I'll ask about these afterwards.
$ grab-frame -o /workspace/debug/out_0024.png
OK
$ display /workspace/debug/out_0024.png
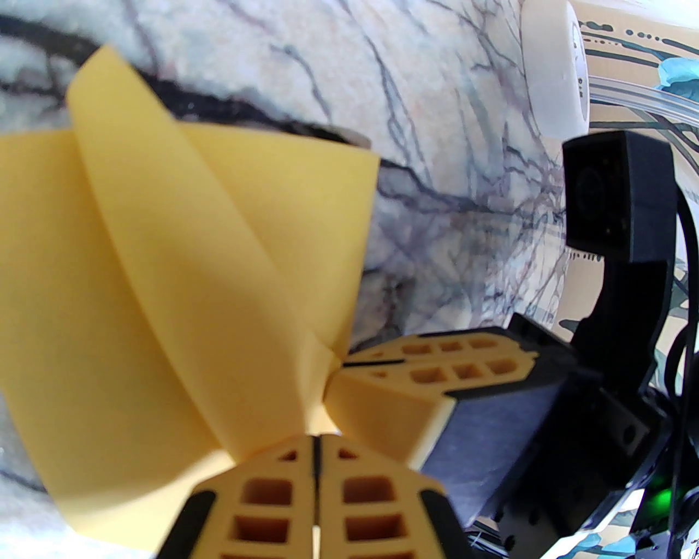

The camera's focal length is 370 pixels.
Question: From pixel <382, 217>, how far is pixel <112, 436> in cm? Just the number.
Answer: 9.7

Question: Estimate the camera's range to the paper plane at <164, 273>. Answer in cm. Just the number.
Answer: 6.2

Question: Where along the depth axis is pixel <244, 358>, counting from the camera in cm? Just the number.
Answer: 8.0

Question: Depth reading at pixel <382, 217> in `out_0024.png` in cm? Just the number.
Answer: 11.0

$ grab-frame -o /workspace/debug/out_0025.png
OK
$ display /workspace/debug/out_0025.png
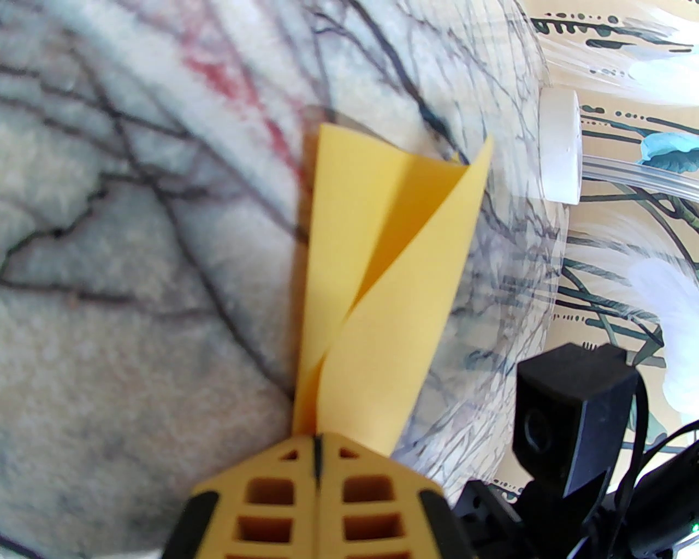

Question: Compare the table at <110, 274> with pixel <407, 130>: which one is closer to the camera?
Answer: table at <110, 274>

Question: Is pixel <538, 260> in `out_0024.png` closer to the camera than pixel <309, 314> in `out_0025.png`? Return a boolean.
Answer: False

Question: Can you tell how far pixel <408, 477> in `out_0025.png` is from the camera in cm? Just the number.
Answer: 6.5

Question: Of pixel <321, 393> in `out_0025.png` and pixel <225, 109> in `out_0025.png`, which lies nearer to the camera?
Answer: pixel <225, 109> in `out_0025.png`

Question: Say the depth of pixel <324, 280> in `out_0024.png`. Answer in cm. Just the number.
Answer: 9.7

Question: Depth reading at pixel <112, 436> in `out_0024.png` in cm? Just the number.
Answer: 6.7

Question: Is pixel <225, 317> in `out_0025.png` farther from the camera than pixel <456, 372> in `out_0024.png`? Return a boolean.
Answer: False

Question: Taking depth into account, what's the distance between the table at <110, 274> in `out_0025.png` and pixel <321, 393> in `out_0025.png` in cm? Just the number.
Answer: 6.0

